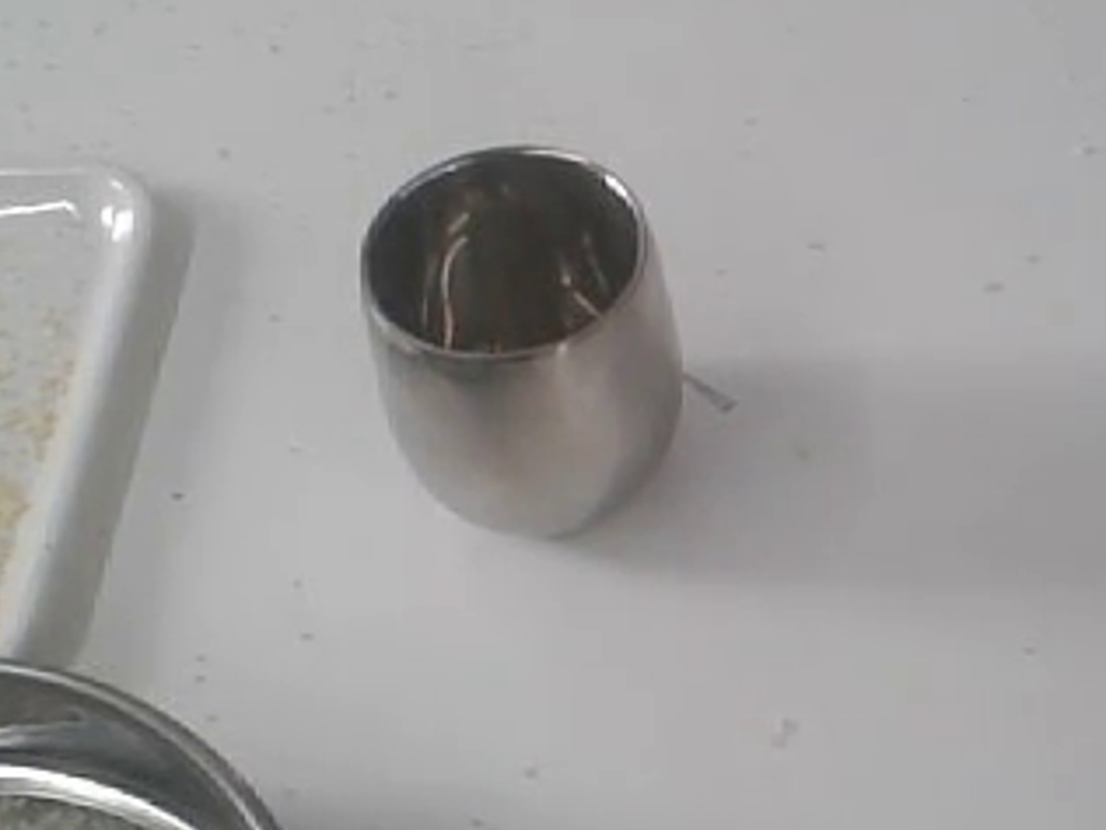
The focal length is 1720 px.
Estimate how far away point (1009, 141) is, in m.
0.516
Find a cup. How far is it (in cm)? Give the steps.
Position in the image: (512, 288)
Edges: (487, 154), (563, 535)
Span in the image = √((563 − 487)² + (535 − 154)²) = 389 px
True span ≈ 9.4 cm
Distance from the camera = focal length × true span ÷ span in the image = 1720 × 9.4 ÷ 389 = 41.6 cm
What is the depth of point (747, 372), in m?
0.475
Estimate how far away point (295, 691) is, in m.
0.429
